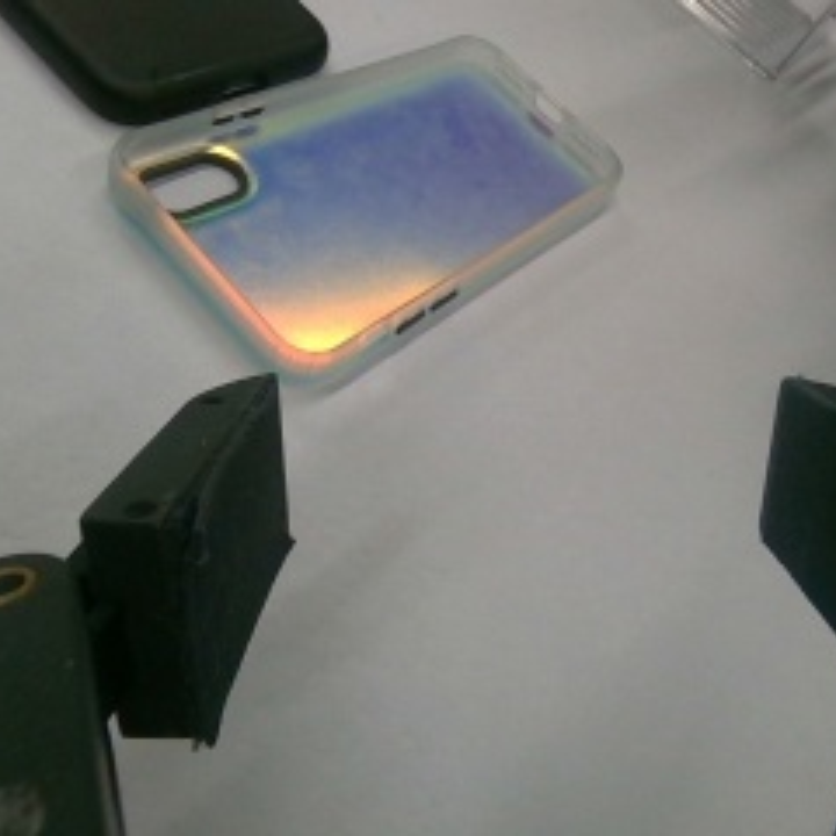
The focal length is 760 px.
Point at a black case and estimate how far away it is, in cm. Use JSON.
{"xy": [155, 60], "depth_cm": 19.3}
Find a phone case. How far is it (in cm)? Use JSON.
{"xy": [416, 168], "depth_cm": 22.4}
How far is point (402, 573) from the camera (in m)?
0.159
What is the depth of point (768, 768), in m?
0.169
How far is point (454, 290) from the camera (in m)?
0.205
